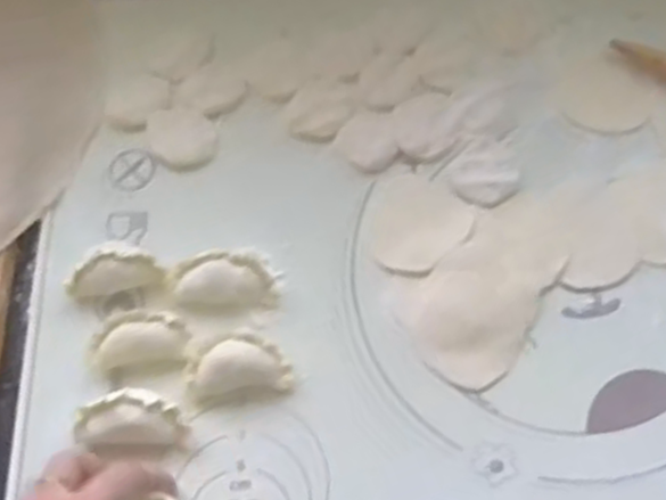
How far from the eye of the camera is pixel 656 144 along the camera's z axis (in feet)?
1.85

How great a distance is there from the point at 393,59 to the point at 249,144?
0.370 ft

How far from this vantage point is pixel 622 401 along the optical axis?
1.655 ft

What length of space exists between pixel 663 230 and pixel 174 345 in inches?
12.04

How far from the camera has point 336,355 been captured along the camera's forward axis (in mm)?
531

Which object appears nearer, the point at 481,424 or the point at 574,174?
the point at 481,424

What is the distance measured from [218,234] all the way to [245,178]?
0.04m

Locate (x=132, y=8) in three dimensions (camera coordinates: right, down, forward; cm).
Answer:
(-13.8, -16.9, 63.0)

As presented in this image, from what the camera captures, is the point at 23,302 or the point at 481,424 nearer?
the point at 481,424

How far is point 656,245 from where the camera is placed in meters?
0.54

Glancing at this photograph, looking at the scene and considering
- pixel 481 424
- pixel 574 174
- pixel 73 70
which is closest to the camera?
pixel 481 424

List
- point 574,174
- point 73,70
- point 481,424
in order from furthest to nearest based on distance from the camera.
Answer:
point 73,70
point 574,174
point 481,424

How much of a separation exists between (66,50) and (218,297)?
217 millimetres

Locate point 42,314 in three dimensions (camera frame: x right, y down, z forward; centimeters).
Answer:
(-17.6, 3.9, 55.8)

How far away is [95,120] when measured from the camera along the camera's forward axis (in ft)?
1.98

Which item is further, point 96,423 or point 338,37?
point 338,37

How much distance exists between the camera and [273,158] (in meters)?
0.58

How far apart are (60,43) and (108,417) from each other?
269 mm

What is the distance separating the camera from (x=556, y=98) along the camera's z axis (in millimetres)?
584

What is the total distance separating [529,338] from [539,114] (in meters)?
0.15

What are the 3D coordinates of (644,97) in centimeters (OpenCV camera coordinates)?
(20.9, -10.2, 57.6)

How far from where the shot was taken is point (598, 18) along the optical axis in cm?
61.0

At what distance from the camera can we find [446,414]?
20.08 inches
